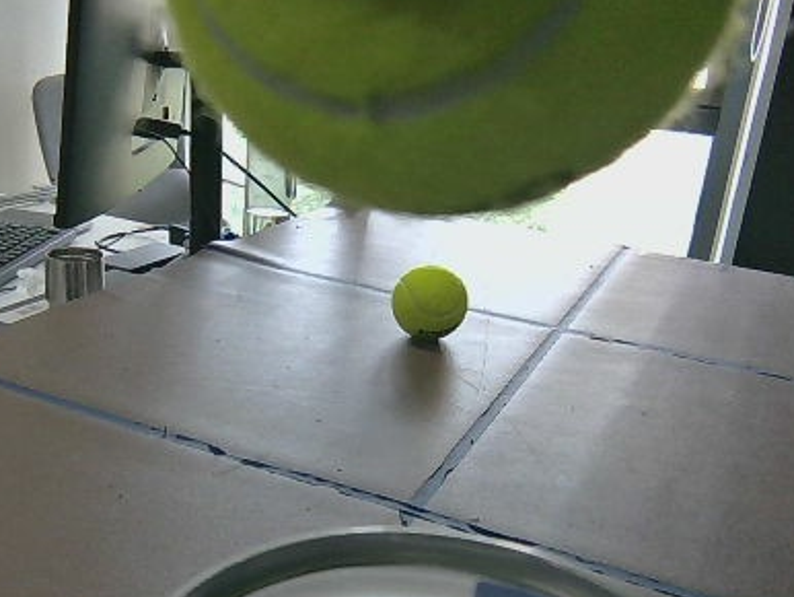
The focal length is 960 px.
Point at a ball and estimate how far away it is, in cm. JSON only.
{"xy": [453, 27], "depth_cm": 11.3}
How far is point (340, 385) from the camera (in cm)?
74.0
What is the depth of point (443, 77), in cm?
11.5
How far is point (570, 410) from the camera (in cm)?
73.3
